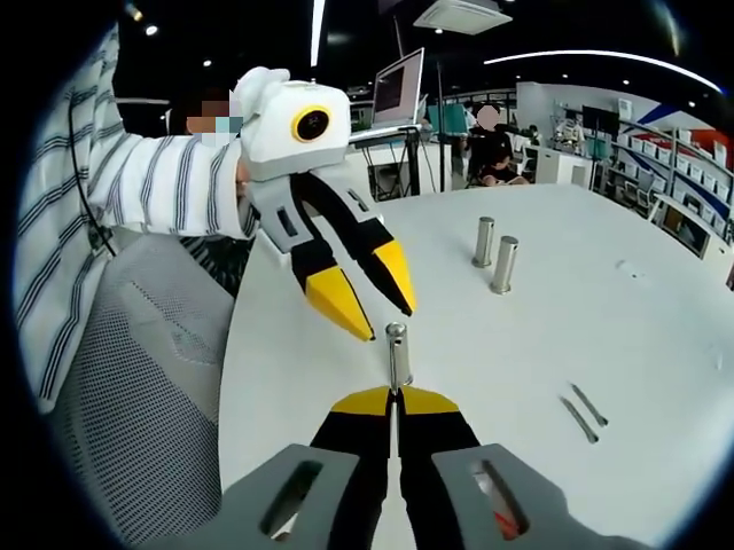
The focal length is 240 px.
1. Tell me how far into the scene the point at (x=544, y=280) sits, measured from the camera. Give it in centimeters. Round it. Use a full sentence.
The camera sees the point at (x=544, y=280) at a depth of 27 centimeters.
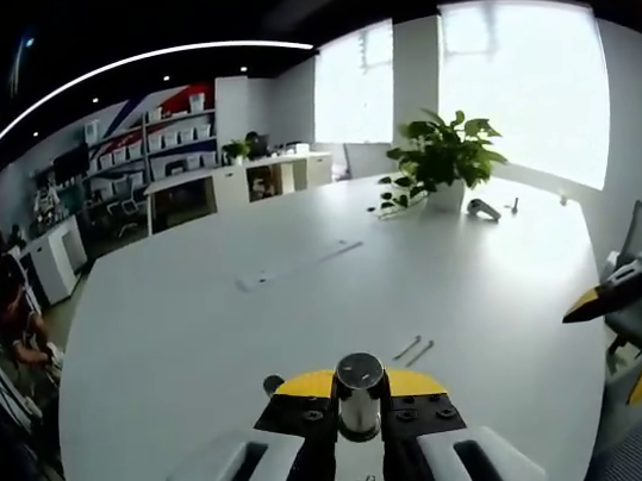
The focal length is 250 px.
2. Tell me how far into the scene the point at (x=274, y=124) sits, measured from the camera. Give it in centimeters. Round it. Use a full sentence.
The camera sees the point at (x=274, y=124) at a depth of 514 centimeters.
